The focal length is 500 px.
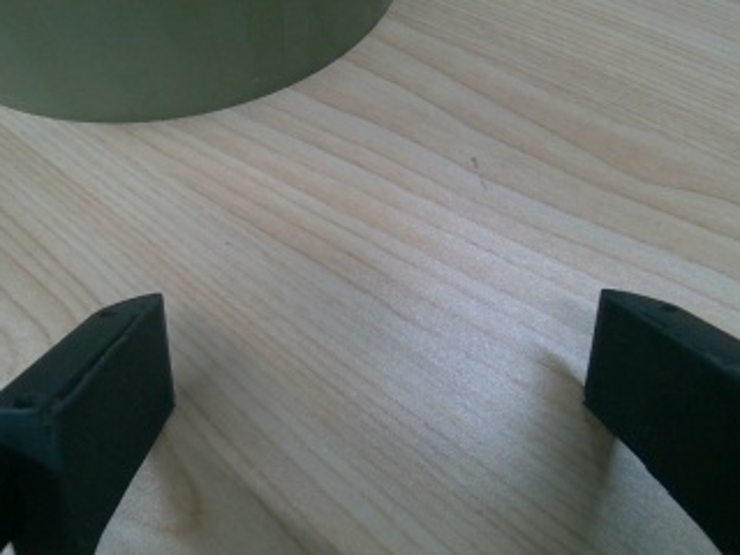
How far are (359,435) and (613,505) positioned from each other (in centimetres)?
4.7

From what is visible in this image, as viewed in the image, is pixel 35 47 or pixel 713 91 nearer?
pixel 35 47

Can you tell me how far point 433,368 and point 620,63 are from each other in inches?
4.49

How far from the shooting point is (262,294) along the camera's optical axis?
0.359 ft

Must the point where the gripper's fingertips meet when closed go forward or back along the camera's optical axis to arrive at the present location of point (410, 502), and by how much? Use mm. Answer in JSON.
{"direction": "back", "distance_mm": 23}

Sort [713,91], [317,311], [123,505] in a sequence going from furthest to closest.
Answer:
[713,91] → [317,311] → [123,505]

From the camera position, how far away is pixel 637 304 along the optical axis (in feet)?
0.27

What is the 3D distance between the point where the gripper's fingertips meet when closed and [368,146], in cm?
4.5

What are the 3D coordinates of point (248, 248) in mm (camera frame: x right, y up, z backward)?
(-28, 7, -115)

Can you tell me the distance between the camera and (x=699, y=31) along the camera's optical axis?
16.3 cm

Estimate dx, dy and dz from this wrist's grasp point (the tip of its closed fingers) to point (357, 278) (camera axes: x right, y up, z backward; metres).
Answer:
(-0.004, 0.006, 0.000)

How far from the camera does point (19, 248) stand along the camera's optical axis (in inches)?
4.38

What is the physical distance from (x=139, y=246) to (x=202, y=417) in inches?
1.74

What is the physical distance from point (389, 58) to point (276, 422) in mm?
110

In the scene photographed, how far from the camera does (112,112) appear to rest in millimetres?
128

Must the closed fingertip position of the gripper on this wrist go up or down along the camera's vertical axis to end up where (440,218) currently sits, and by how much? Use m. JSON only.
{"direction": "up", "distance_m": 0.021}

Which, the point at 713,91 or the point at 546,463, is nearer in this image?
the point at 546,463

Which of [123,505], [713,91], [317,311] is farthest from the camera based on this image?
[713,91]

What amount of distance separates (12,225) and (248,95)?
0.07m

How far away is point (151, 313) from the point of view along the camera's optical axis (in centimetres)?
7.6

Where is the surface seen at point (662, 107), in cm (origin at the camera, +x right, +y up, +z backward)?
(8.1, 4.7, -14.5)

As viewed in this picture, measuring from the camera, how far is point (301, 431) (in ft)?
0.31

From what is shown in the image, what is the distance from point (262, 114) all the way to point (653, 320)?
0.11 metres

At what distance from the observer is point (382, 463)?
9.3 centimetres

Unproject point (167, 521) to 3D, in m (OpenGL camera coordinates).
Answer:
(-0.036, -0.043, -0.086)

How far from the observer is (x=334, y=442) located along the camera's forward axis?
0.09 metres

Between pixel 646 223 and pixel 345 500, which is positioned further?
pixel 646 223
